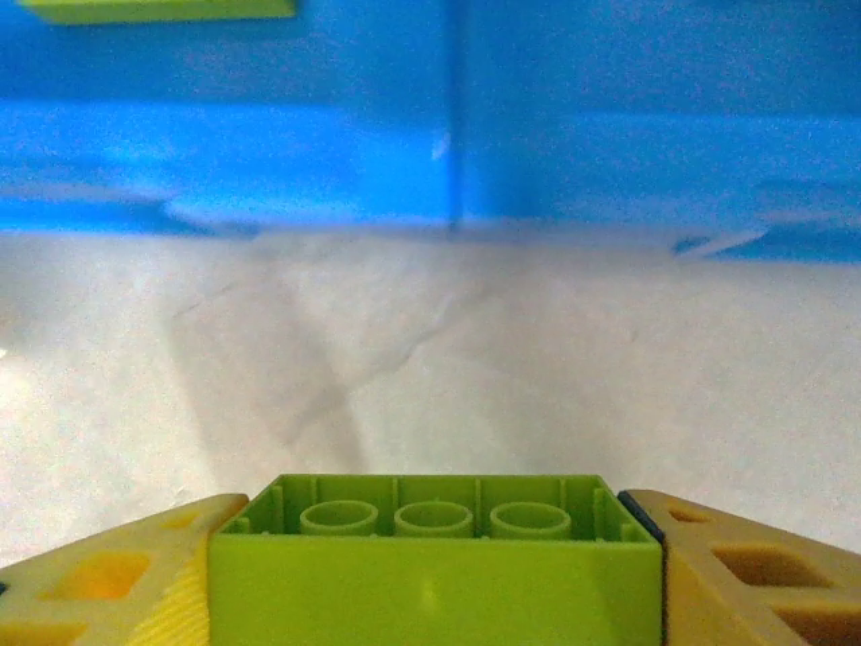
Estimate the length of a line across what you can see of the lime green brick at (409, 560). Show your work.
Physical size ≈ 6.2 cm
Opposite edges: (210, 560), (661, 560)
Size in the image = 661 - 210 = 451 px
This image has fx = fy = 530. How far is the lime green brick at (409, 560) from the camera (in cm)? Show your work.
Distance = focal length · physical size / size in the image = 530 · 6.2 / 451 = 7.3 cm
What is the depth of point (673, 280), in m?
0.12
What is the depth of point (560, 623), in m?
0.07
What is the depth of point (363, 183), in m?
0.07
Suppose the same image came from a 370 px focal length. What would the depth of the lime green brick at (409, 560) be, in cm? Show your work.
Distance = focal length · physical size / size in the image = 370 · 6.2 / 451 = 5.1 cm
